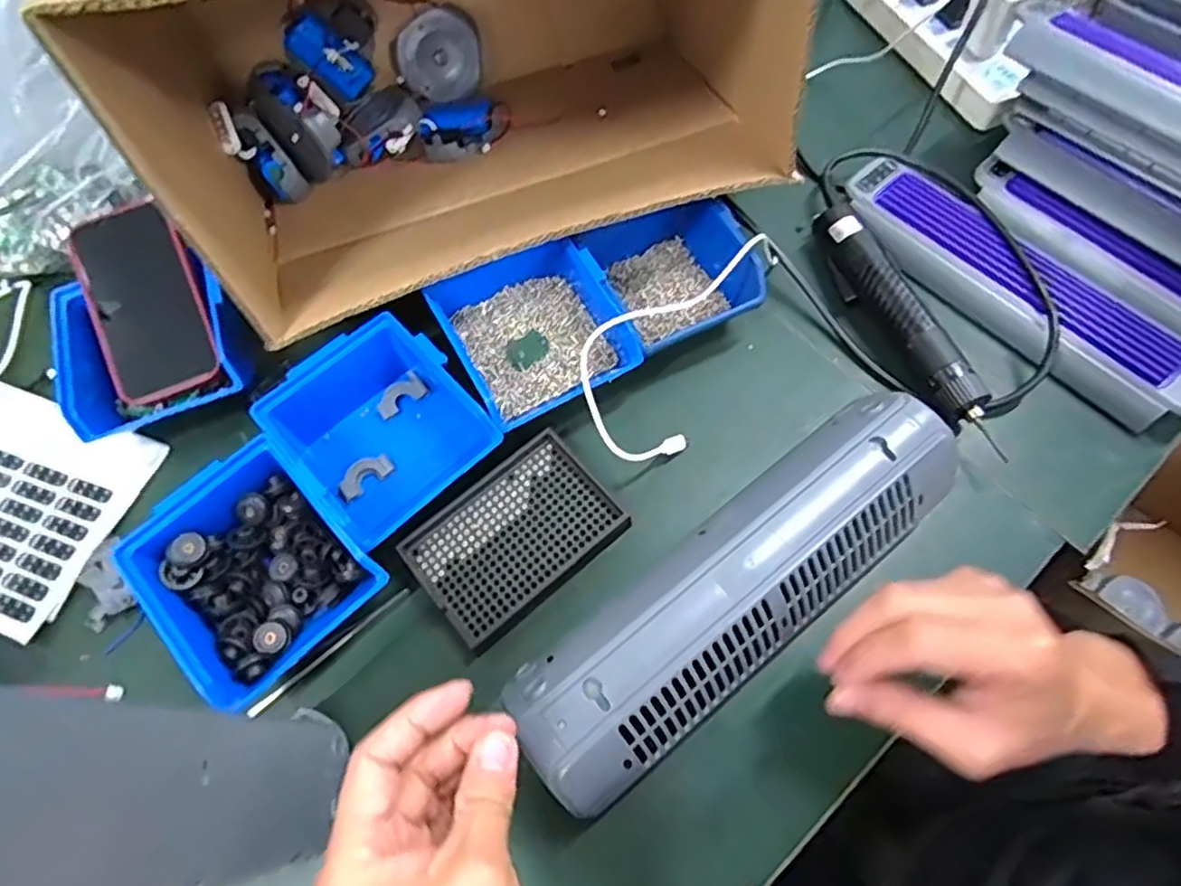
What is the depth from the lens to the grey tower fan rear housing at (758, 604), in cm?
39.8
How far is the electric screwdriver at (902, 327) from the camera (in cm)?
49.7
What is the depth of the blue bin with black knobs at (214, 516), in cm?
43.1
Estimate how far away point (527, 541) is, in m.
0.442
